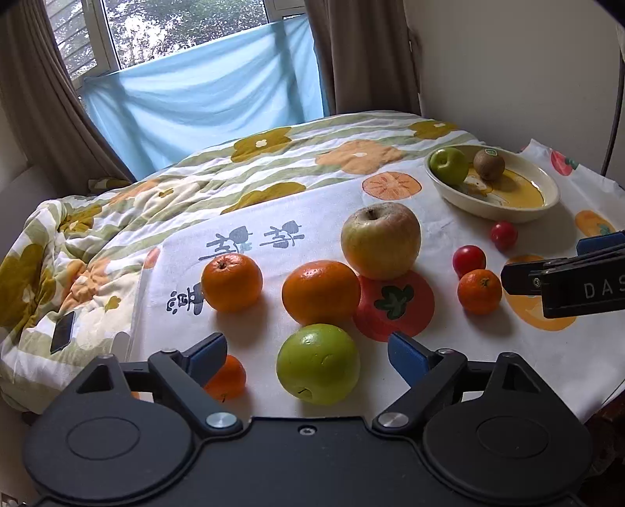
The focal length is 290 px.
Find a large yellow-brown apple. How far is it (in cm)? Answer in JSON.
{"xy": [381, 238], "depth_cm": 23.0}
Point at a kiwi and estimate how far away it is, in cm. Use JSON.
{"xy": [489, 164], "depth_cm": 33.1}
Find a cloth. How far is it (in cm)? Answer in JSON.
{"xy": [250, 81], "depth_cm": 130.8}
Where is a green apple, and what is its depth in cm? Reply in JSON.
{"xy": [317, 365], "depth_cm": 17.0}
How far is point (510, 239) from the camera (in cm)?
25.1
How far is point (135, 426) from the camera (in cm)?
5.3
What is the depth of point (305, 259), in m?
0.307
